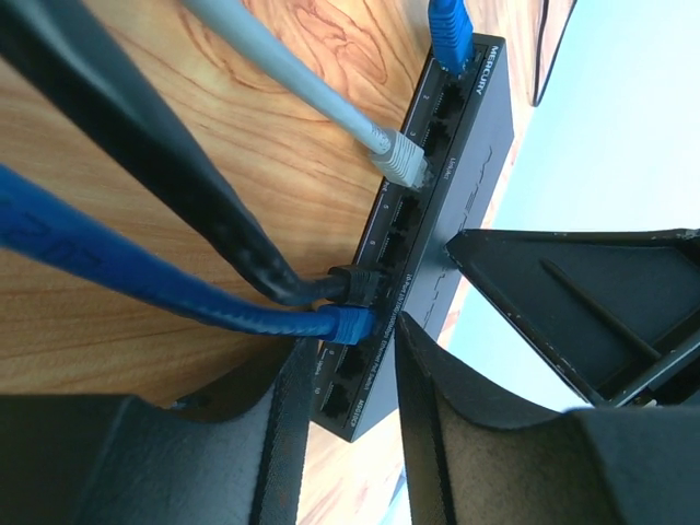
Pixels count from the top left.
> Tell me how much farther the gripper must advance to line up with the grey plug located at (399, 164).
3.1 cm
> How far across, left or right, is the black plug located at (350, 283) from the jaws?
left: 0.1 cm
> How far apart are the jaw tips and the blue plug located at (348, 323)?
1.4 cm
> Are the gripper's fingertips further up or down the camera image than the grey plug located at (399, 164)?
down
